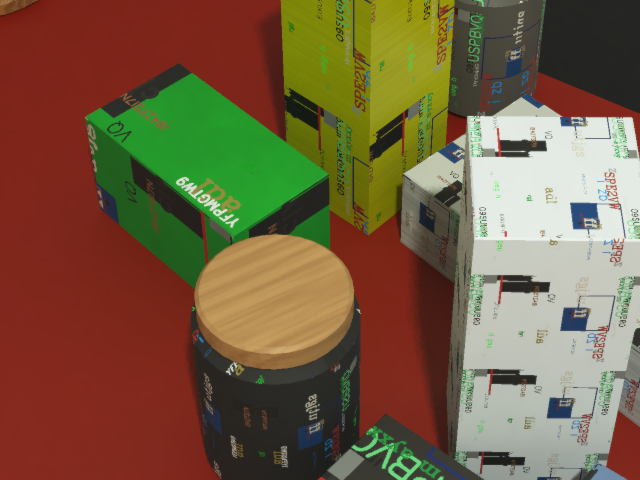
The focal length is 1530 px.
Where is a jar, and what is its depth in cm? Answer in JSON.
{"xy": [276, 359], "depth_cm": 68.6}
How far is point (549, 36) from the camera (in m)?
1.445
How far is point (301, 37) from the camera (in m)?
0.831
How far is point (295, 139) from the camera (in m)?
0.892
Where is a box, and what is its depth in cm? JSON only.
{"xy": [200, 173], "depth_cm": 82.4}
